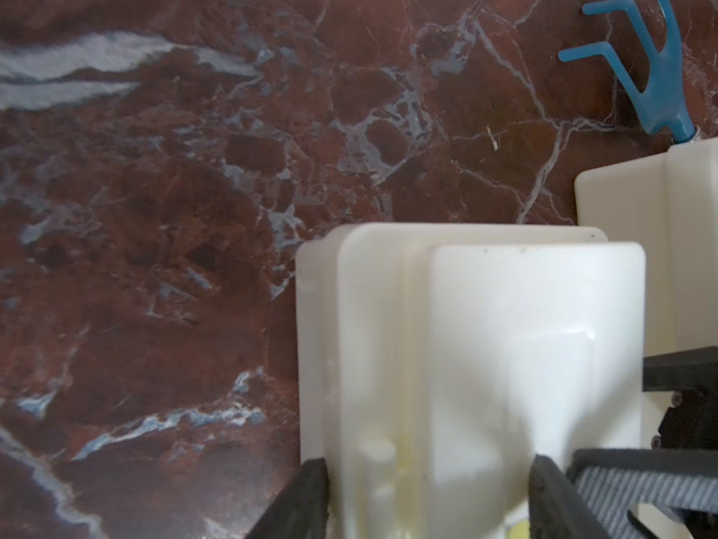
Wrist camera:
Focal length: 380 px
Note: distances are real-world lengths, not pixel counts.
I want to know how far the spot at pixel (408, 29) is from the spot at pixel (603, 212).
About 137 mm.

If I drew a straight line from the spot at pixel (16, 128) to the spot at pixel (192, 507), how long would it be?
That's roughly 127 mm.

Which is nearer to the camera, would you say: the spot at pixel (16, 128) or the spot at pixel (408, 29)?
That's the spot at pixel (16, 128).

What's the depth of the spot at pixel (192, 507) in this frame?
Approximately 150 mm.

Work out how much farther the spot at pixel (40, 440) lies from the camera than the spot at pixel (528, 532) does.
Roughly 46 mm.

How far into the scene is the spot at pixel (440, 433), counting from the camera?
It's roughly 82 mm from the lens.

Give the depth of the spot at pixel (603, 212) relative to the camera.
I'd estimate 191 mm.

